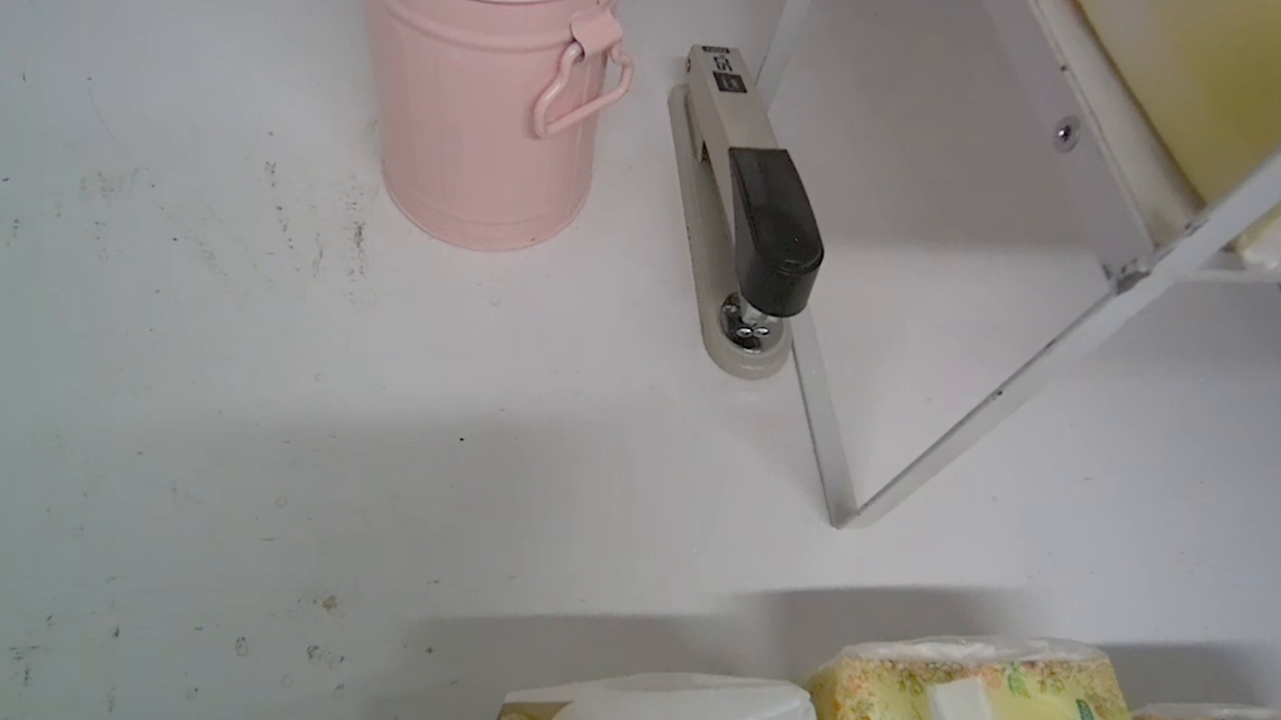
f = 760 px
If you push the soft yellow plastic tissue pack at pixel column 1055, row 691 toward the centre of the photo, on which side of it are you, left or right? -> Right
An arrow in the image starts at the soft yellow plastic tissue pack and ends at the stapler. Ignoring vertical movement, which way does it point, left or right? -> Left
